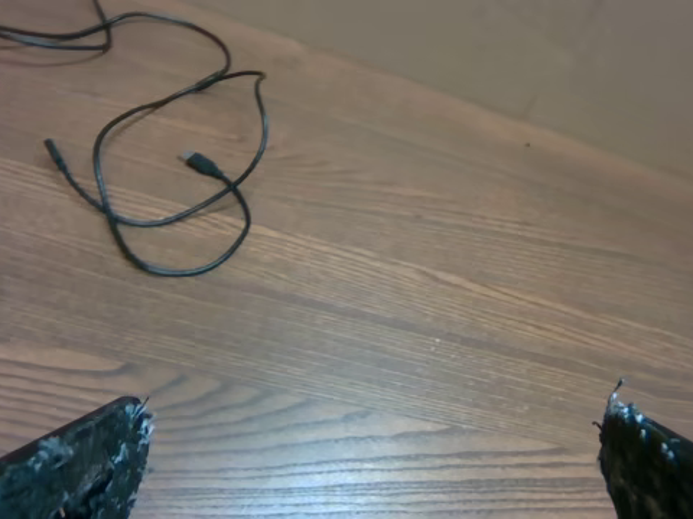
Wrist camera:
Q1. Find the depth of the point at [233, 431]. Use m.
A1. 0.336

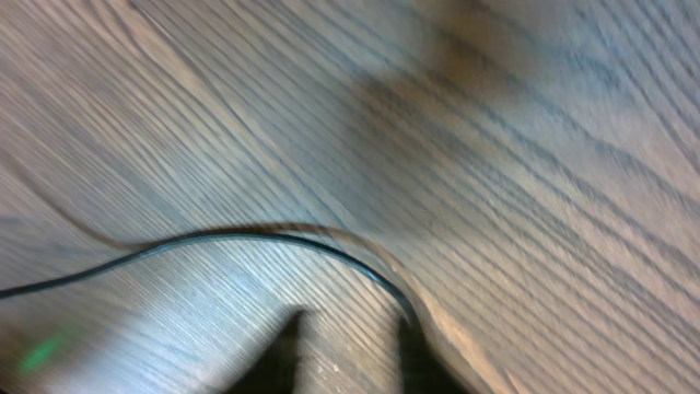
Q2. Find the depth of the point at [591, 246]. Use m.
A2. 0.160

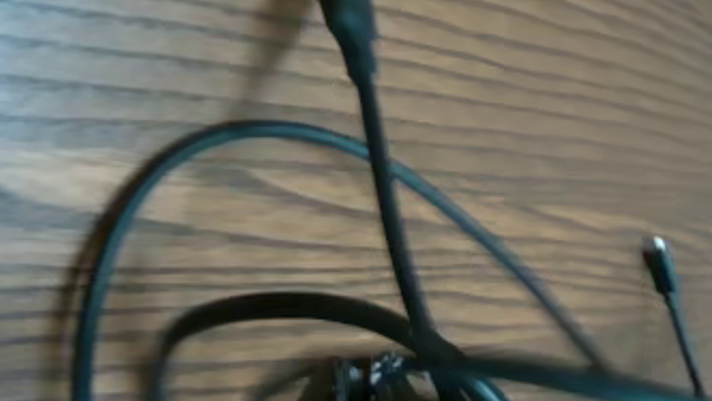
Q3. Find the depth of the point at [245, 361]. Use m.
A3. 0.172

